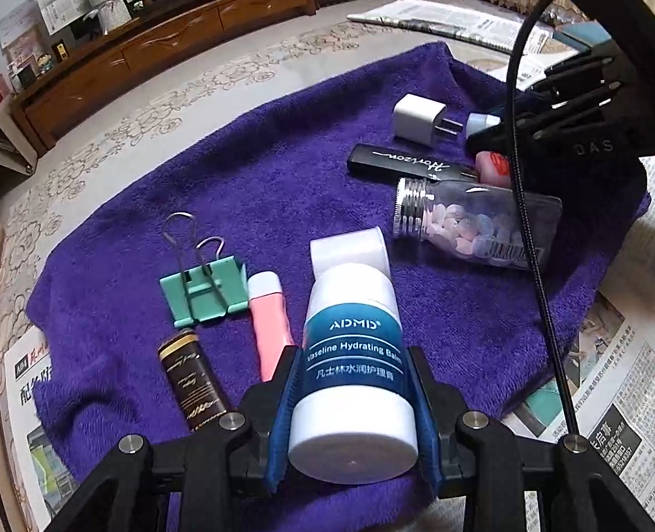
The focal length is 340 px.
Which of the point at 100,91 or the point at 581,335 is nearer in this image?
the point at 581,335

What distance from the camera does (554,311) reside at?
0.109 metres

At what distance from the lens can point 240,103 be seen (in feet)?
0.964

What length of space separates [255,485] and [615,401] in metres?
0.162

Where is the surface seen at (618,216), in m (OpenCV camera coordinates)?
(0.148, -0.026, 0.128)

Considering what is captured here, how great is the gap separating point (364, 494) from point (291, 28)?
2.058 metres

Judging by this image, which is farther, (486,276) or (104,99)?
(104,99)

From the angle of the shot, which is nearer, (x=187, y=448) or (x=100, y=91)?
(x=187, y=448)

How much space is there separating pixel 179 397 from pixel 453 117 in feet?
0.829

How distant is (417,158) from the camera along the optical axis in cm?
19.2

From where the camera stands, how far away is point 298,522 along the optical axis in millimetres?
87

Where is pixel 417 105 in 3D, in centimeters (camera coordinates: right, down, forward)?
(5.8, -10.6, 20.2)

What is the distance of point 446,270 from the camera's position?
162 mm

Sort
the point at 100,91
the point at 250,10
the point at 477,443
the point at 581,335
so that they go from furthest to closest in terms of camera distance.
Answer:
the point at 250,10 → the point at 100,91 → the point at 581,335 → the point at 477,443

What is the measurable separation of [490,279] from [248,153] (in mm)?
165

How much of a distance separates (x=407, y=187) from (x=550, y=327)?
0.089 meters

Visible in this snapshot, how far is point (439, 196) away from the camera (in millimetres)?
148

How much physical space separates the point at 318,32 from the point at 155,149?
0.281 meters

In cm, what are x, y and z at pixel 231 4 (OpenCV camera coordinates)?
(-55.6, -143.3, 143.2)

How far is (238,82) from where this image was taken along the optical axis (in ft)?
1.064

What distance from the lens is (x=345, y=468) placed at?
86 mm

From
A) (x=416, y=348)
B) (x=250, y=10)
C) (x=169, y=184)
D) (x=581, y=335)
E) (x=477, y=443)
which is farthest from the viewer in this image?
(x=250, y=10)

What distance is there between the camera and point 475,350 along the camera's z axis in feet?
0.449
